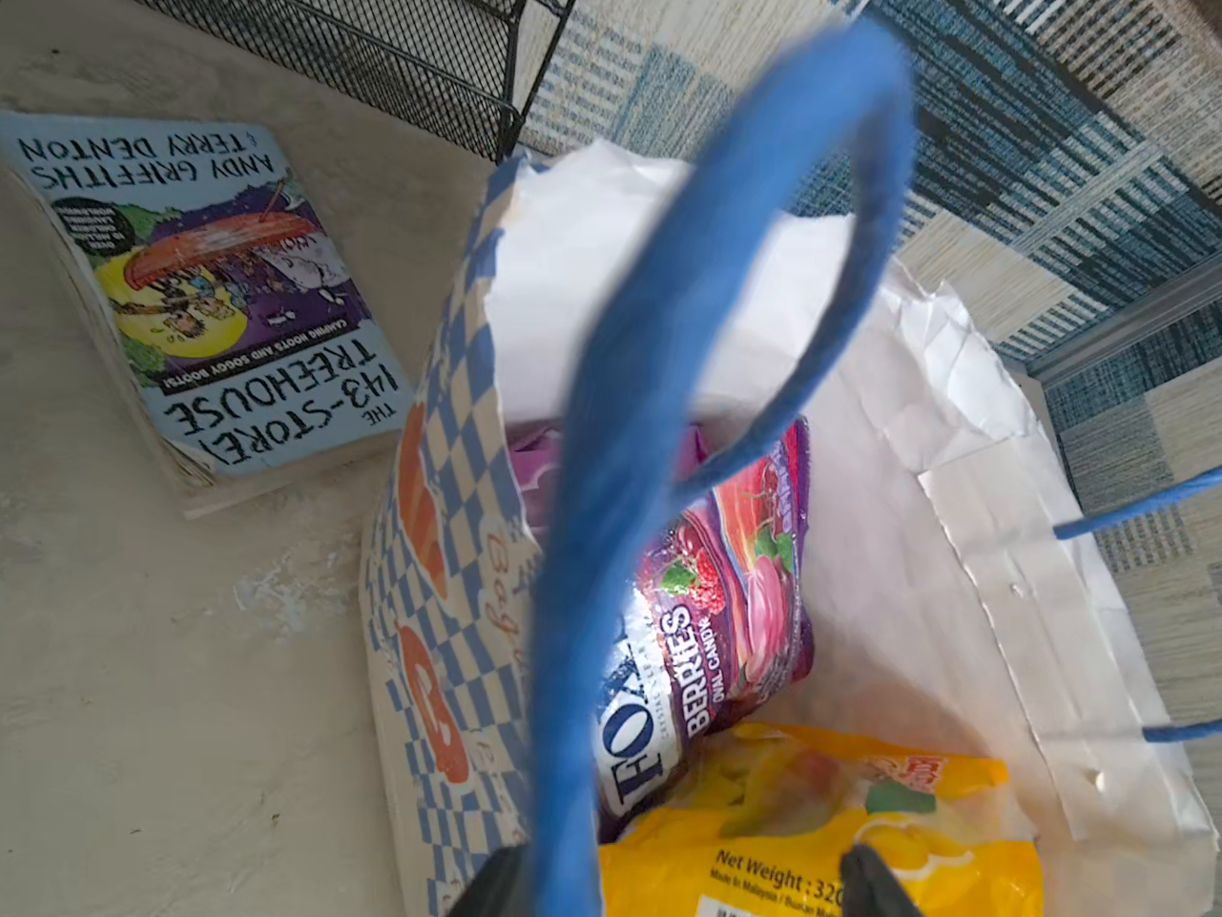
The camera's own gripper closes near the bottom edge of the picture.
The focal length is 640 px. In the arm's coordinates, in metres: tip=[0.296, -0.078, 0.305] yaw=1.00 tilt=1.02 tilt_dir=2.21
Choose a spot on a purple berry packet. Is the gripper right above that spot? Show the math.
Purple berry packet: pixel (726, 617)
Spot straight below the gripper: (381, 865)
Offset right in the picture ≈ 0.084 m
Offset up in the picture ≈ 0.081 m
Picture right, in the arm's axes = (cos(yaw), sin(yaw)) = (cos(1.00), sin(1.00)) = (0.540, 0.841)
Picture up, in the arm's axes = (-sin(yaw), cos(yaw)) = (-0.841, 0.540)
Move = offset right * picture right + offset up * picture up = 0.084 * (0.540, 0.841) + 0.081 * (-0.841, 0.540) = (-0.023, 0.114) m
Target = tip + move = (0.296, -0.078) + (-0.023, 0.114) = (0.273, 0.036) m
Distance to move = sqrt((-0.023)^2 + 0.114^2) = 0.116 m
Lined up (within 0.02 m)? 0.116 >= 0.02, so no
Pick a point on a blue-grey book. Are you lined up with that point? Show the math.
Blue-grey book: pixel (201, 289)
Spot straight below the gripper: (381, 865)
Offset right in the picture ≈ -0.140 m
Offset up in the picture ≈ 0.253 m
Picture right, in the arm's axes = (cos(yaw), sin(yaw)) = (cos(1.00), sin(1.00)) = (0.540, 0.841)
Picture up, in the arm's axes = (-sin(yaw), cos(yaw)) = (-0.841, 0.540)
Move = offset right * picture right + offset up * picture up = -0.140 * (0.540, 0.841) + 0.253 * (-0.841, 0.540) = (-0.288, 0.019) m
Target = tip + move = (0.296, -0.078) + (-0.288, 0.019) = (0.008, -0.059) m
Distance to move = sqrt((-0.288)^2 + 0.019^2) = 0.289 m
Lined up (within 0.02 m)? 0.289 >= 0.02, so no
